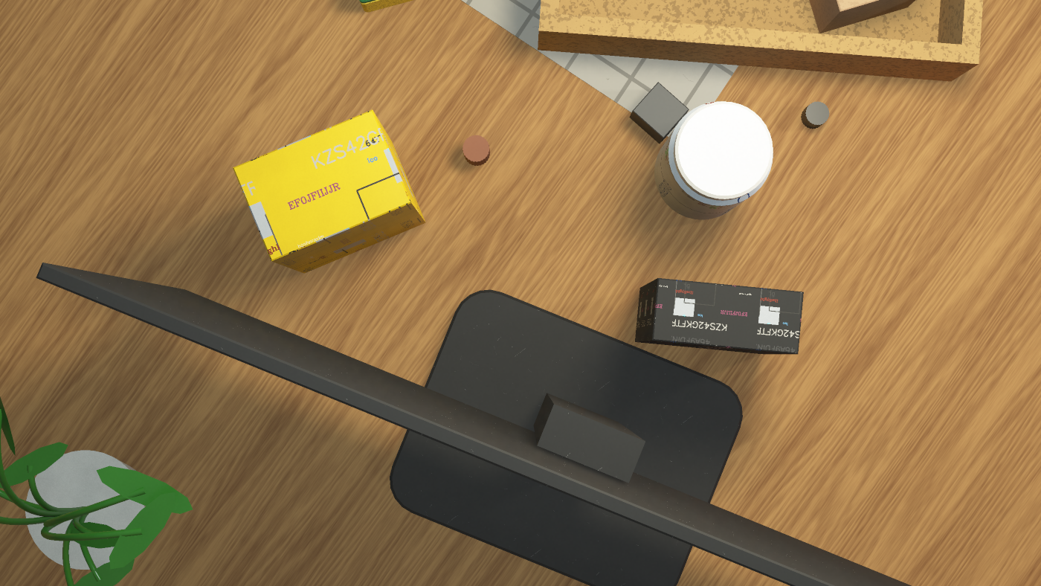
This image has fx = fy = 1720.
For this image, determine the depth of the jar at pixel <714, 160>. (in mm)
About 1096 mm.
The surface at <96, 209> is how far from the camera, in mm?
Approximately 1240 mm.
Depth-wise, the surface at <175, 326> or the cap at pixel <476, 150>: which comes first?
Closer: the surface at <175, 326>
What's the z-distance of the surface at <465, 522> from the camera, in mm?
I'd estimate 1222 mm.
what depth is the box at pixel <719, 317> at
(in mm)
Somewhere near 1073 mm.
